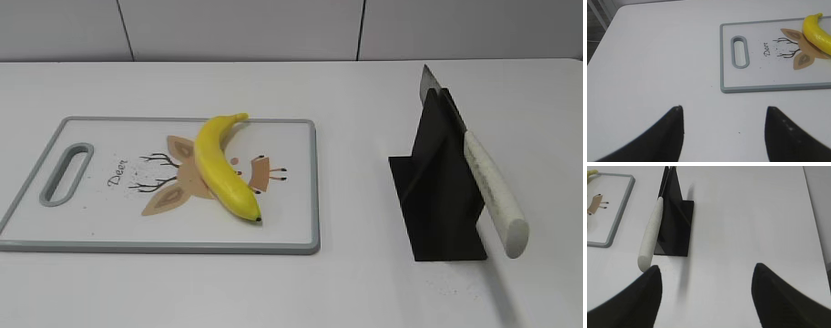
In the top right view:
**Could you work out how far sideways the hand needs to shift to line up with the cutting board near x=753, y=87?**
2.5 inches right.

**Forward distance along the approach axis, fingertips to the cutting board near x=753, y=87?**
10.7 inches.

